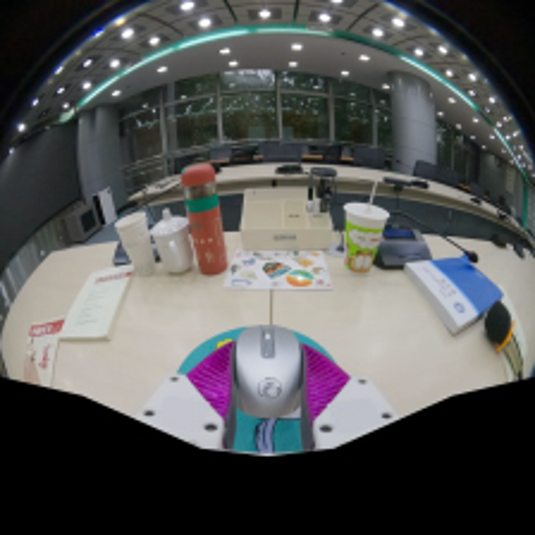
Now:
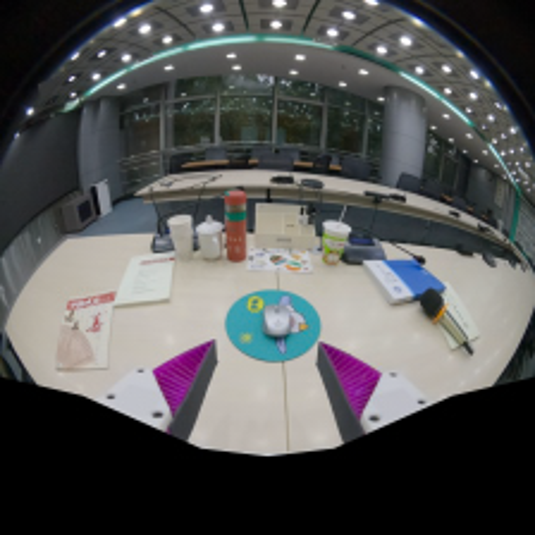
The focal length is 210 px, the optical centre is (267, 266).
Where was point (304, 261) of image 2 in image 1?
[317, 269]
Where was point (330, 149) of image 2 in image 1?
[340, 142]
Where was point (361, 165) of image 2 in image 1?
[374, 155]
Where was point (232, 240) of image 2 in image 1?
[199, 241]
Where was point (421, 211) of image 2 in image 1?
[444, 199]
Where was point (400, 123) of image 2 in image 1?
[408, 108]
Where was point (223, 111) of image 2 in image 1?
[227, 111]
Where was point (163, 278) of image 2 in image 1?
[110, 303]
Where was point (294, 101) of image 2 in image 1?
[298, 95]
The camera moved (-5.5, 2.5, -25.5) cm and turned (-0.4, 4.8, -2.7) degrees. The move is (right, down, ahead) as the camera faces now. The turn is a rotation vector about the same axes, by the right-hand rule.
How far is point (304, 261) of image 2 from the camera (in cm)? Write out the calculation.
Same point in image 1: (317, 269)
Lens distortion: small
Corrected for the turn = (317, 269) rotated by (0.4, -4.8, 2.7) degrees = (299, 269)
Shift in y = 269 - 261 = 8 px, too small to triangulate
Depth ~ 70.1 cm
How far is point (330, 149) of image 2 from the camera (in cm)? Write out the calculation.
Same point in image 1: (340, 142)
Lens distortion: too large to triangulate
Depth ~ 461.5 cm
